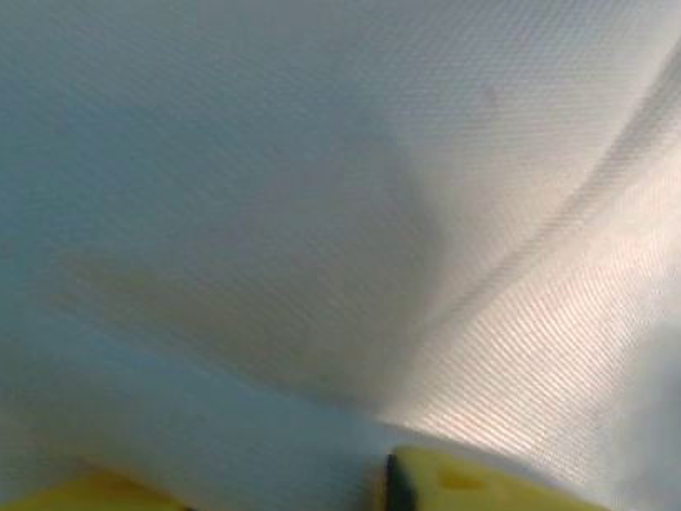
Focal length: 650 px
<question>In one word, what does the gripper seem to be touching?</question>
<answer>fabric</answer>
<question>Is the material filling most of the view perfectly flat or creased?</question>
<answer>creased</answer>
<question>What is the depth value of the surface at [14, 204]? A rough figure will do. Use a full sentence.</question>
<answer>Along the camera's viewing axis, the surface at [14, 204] is 3 in out.</answer>
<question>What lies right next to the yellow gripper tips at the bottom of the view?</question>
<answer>pale woven fabric</answer>
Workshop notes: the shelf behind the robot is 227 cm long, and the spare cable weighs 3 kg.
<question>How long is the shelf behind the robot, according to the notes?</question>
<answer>227 cm</answer>
